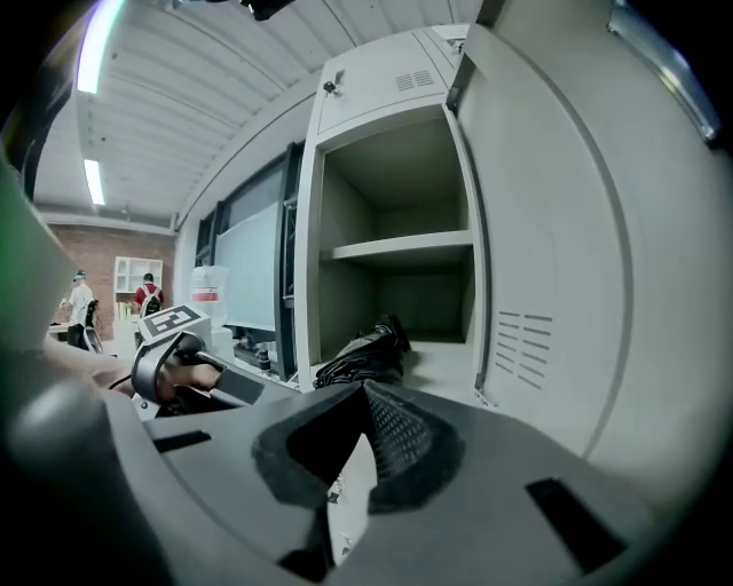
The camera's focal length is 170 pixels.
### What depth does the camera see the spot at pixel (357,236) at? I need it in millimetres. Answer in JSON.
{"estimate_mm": 460}

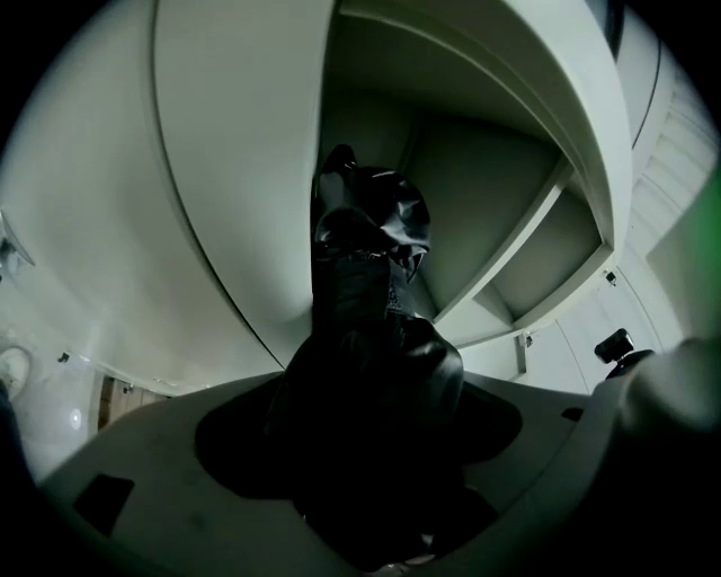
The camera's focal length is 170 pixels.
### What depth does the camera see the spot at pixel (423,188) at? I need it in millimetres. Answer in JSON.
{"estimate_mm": 289}

